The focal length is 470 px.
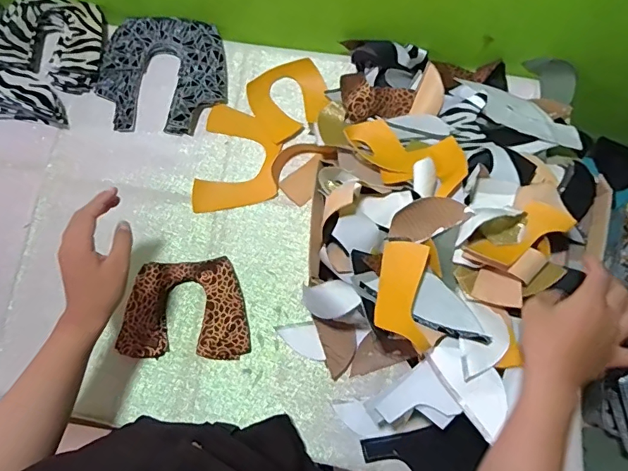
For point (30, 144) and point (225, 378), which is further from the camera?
point (30, 144)

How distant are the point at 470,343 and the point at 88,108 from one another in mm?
638

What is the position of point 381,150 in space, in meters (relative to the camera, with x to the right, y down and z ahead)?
(0.090, -0.113, 0.638)

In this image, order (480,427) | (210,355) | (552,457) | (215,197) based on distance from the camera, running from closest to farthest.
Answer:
(552,457) → (480,427) → (210,355) → (215,197)

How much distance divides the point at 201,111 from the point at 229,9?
0.561ft

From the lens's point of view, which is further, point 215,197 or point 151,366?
point 215,197

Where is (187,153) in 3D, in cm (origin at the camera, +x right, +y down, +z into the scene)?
(-19.3, -12.5, 70.6)

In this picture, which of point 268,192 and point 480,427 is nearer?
point 480,427

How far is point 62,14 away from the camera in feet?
2.353

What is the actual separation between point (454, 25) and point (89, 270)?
1.934ft

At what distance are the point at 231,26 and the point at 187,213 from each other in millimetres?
323

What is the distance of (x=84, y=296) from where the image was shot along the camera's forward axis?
1.498 ft

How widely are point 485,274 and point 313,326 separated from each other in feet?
0.744

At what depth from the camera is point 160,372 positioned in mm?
611

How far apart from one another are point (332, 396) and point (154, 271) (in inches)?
11.44

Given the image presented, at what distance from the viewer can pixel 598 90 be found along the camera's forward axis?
82.2 cm

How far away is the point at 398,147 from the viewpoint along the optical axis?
637 mm

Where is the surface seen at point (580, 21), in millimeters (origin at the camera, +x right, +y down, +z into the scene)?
(366, -295, 677)

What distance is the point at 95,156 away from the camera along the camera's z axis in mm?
688

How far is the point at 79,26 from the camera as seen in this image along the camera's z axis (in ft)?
2.347

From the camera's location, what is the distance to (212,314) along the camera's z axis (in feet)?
2.043

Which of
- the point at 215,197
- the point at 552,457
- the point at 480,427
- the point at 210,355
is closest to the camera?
the point at 552,457

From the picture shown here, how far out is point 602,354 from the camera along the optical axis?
43.1 centimetres
